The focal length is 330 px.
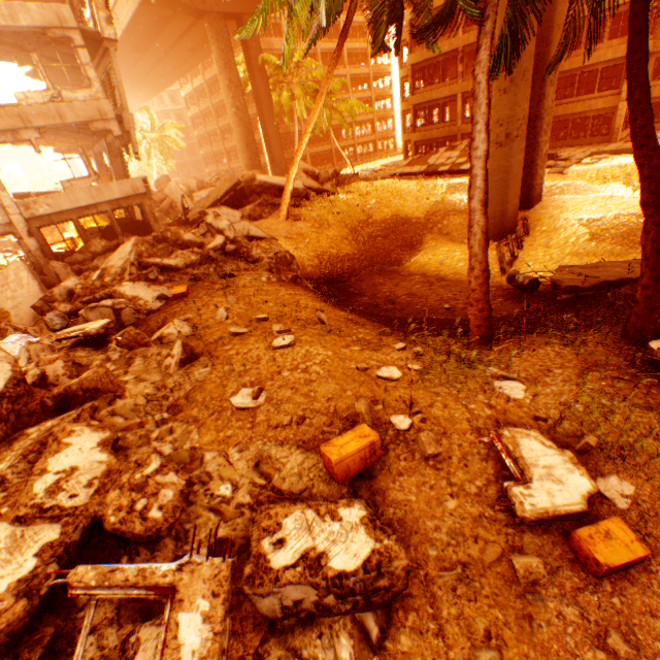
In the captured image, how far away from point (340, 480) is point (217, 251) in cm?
978

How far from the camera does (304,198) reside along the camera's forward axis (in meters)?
18.5

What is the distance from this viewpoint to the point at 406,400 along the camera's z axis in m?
5.29

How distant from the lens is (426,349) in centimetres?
704

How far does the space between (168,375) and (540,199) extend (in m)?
20.8

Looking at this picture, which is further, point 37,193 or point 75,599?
point 37,193

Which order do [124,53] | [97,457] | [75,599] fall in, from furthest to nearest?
[124,53]
[97,457]
[75,599]

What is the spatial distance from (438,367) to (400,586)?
3.74 m

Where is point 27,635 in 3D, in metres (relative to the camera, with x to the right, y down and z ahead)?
(-2.84, 2.87, 3.09)

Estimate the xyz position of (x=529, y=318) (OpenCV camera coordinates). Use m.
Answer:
(5.63, -0.33, 9.31)

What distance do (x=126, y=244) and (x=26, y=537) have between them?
11913 mm

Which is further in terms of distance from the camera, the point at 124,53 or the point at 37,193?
the point at 124,53

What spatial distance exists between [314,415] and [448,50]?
33.6 m

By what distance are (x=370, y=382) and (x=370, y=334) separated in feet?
7.97

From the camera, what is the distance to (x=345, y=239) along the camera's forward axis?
57.0ft

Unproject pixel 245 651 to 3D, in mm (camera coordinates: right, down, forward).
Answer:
(-791, 3023, 3105)

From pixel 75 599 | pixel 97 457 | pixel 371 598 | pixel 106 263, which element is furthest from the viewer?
pixel 106 263

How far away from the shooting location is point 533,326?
8.67 m

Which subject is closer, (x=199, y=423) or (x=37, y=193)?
(x=199, y=423)

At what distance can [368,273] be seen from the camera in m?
15.4

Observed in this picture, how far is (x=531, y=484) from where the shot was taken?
3793 mm

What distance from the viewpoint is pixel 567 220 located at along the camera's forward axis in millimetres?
15852

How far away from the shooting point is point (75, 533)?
3.62m
